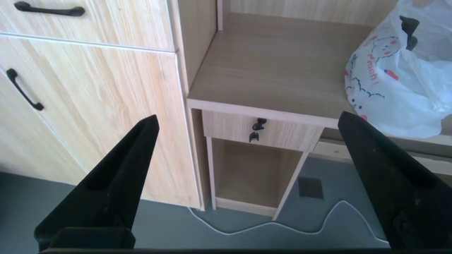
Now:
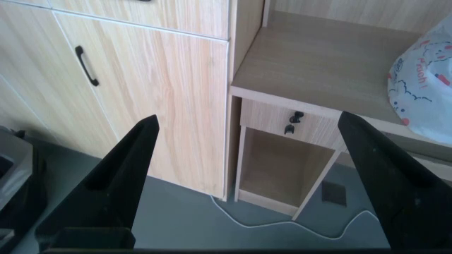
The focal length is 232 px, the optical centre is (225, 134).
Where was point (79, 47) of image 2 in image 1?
[11, 70]
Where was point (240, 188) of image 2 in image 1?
[216, 196]
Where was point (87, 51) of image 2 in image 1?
[21, 73]
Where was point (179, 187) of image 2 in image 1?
[154, 202]
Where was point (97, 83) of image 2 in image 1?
[41, 107]
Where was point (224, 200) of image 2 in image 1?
[203, 210]
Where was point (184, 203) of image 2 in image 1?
[161, 219]
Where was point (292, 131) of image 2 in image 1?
[256, 138]
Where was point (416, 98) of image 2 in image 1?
[370, 95]
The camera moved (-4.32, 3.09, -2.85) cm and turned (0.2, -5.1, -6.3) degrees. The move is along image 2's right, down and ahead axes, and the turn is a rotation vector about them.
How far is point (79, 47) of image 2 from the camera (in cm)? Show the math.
In image 1: (11, 70)
Lens distortion: small
Without the rotation = (11, 70) rotated by (-0.2, 5.1, 6.3) degrees = (54, 55)
Shift in x = 54 − 79 = -25 px
Pixels from centre = 54 − 225 = -171 px
Depth = (focal length × move right − pixels from centre × move ahead) / shift = (232 × (-4.32) − (-171) × (-2.85)) / (-25) = (-1002.24 − 487.35) / (-25) = -1489.59 / (-25) = 59.6 cm
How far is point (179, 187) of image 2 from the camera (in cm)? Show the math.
In image 1: (154, 202)
Lens distortion: small
Without the rotation = (154, 202) rotated by (-0.2, 5.1, 6.3) degrees = (169, 194)
Shift in x = 169 − 179 = -10 px
Pixels from centre = 169 − 225 = -56 px
Depth = (focal length × move right − pixels from centre × move ahead) / shift = (232 × (-4.32) − (-56) × (-2.85)) / (-10) = (-1002.24 − 159.6) / (-10) = -1161.84 / (-10) = 116.2 cm
